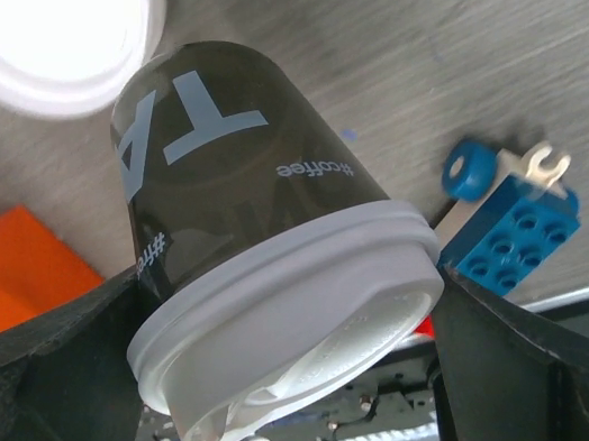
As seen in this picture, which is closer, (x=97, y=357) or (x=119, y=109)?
(x=97, y=357)

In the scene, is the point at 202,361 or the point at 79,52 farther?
the point at 79,52

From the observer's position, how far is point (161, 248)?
11.1cm

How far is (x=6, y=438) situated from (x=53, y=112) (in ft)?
0.55

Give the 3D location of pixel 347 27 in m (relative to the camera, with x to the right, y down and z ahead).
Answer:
(0.023, -0.083, 0.206)

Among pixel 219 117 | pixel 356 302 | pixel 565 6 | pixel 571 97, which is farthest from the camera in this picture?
pixel 571 97

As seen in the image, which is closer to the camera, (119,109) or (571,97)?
(119,109)

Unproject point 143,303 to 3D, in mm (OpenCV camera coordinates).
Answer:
(-37, 20, 120)

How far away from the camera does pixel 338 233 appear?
9.7 centimetres

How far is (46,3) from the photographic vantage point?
7.34 inches

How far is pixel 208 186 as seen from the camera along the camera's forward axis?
113 millimetres

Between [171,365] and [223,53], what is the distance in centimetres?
9.3

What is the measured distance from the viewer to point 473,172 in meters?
0.22

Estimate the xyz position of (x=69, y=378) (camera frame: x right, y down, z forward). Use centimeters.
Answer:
(-3.9, 2.7, 8.5)

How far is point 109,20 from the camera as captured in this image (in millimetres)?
186

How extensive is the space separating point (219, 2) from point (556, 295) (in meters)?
0.26

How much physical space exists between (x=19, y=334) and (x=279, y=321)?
4.7 centimetres

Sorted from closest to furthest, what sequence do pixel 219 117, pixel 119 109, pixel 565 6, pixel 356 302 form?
pixel 356 302 < pixel 219 117 < pixel 119 109 < pixel 565 6

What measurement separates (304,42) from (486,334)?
15.8 centimetres

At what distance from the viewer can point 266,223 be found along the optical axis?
4.05 inches

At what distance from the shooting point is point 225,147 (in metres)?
0.12

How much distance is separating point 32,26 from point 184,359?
0.16 metres

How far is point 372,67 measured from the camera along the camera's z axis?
21.6cm
